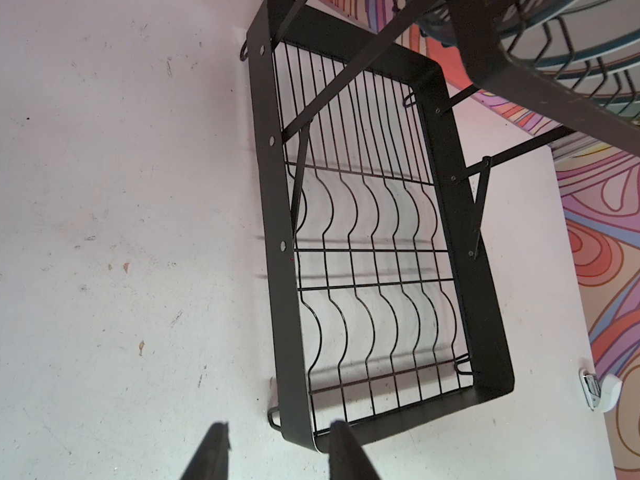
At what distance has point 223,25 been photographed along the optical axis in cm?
39.9

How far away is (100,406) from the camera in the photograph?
0.244 meters

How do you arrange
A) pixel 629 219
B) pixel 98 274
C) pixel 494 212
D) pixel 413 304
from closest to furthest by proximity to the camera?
pixel 98 274
pixel 413 304
pixel 494 212
pixel 629 219

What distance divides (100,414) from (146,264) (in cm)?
11.2

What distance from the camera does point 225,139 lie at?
0.363 m

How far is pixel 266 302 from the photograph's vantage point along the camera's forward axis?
1.127ft

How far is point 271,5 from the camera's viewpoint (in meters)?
0.350

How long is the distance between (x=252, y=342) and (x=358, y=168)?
0.755ft

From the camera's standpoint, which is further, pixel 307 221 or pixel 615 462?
pixel 615 462

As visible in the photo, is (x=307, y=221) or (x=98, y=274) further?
(x=307, y=221)

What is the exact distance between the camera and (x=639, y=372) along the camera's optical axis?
0.697 metres

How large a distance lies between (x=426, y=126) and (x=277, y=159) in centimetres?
29.8

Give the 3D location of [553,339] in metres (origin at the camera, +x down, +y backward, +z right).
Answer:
(0.157, -0.638, 0.387)

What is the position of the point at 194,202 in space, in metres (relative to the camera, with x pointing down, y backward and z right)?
(-0.034, -0.326, -0.122)

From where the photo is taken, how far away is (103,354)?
25.3 centimetres

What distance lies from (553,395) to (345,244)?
0.452 metres

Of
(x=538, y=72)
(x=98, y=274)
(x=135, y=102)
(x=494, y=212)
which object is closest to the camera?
(x=538, y=72)

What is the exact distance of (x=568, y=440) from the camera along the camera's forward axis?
0.585 metres

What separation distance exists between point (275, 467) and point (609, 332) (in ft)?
2.411

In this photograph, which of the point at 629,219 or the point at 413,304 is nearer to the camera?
the point at 413,304

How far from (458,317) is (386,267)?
132mm

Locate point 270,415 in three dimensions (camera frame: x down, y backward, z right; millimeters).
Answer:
(150, -315, -46)

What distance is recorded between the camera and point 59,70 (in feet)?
0.928
